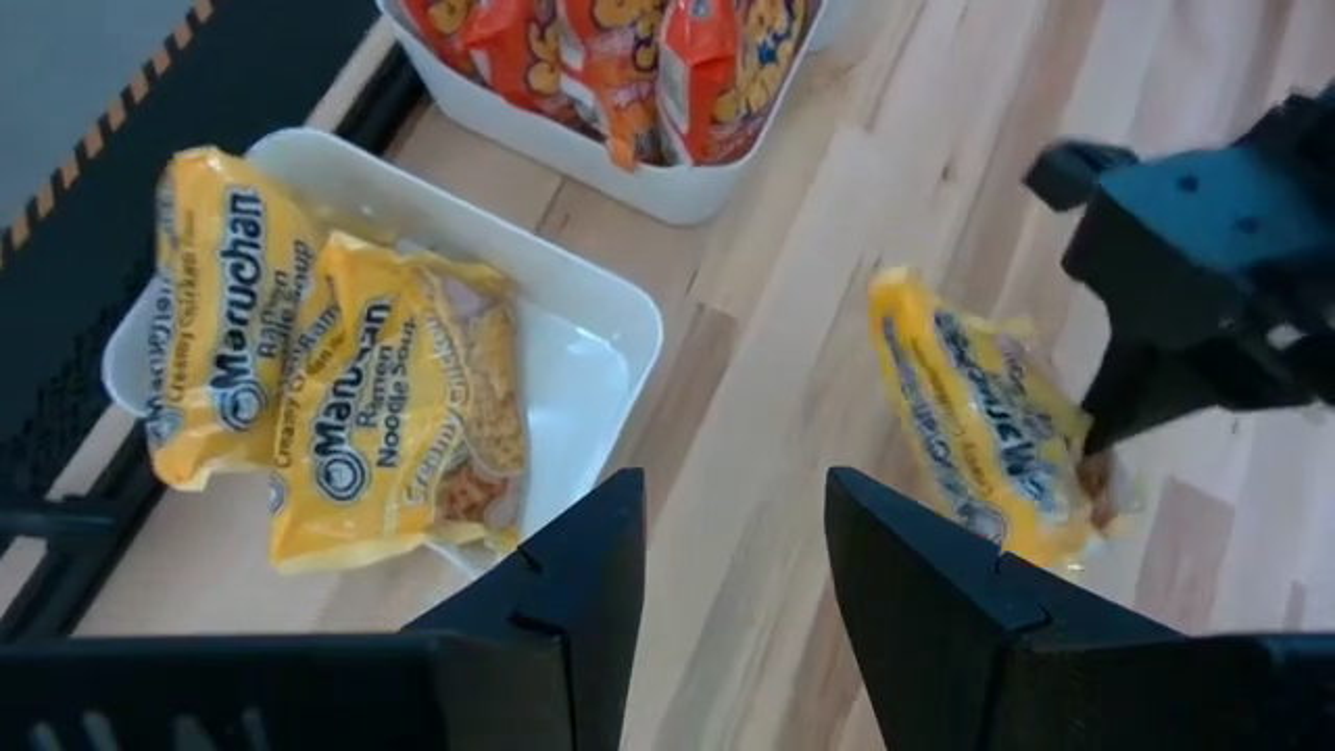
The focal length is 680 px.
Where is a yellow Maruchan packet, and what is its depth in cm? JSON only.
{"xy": [238, 243], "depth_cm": 25.5}
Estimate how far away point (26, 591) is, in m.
0.302
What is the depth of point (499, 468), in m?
0.303
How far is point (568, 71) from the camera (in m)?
0.313
